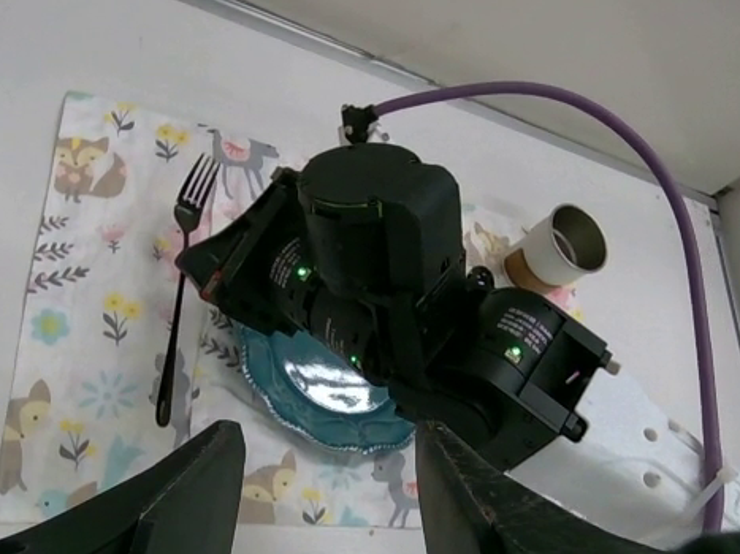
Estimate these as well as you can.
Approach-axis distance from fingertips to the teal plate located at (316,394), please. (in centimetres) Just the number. 22.5
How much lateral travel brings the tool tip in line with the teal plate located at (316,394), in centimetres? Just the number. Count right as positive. -2.2
